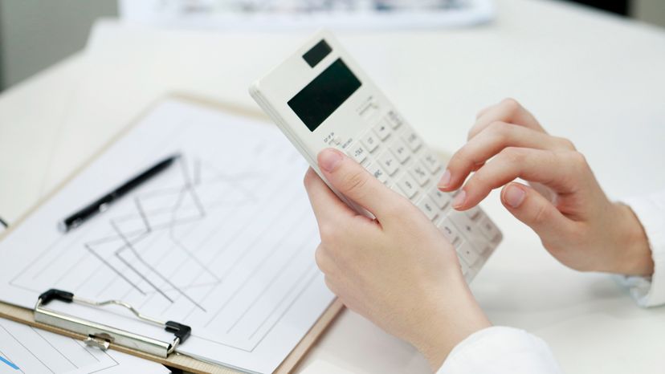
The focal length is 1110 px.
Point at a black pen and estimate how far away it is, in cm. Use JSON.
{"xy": [112, 196], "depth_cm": 84.6}
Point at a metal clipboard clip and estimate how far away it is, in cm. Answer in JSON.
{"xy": [104, 331], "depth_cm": 73.2}
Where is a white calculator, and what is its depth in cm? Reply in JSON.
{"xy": [368, 136], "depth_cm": 75.4}
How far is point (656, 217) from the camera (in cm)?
78.3
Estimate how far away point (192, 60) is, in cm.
106.3
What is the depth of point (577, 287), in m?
0.792
